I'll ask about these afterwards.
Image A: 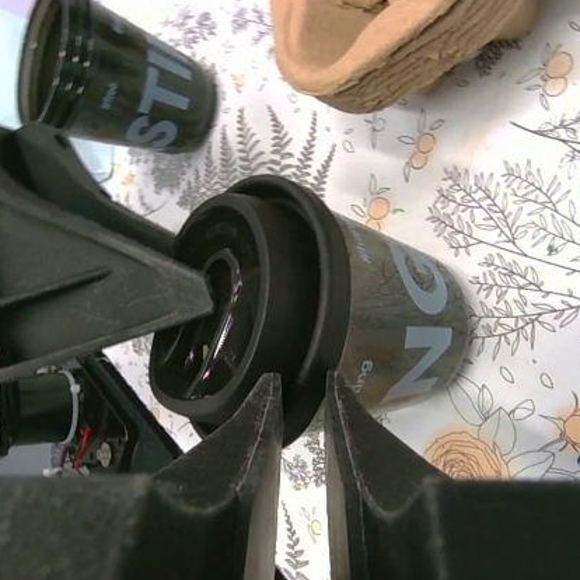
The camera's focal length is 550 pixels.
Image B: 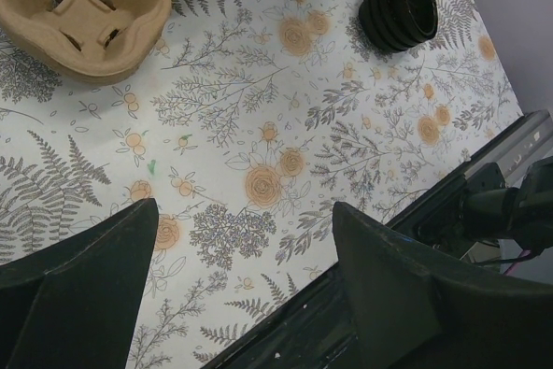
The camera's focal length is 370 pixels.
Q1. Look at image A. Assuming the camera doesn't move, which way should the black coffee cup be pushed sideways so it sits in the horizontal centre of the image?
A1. Right

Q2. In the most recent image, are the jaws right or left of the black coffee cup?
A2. Left

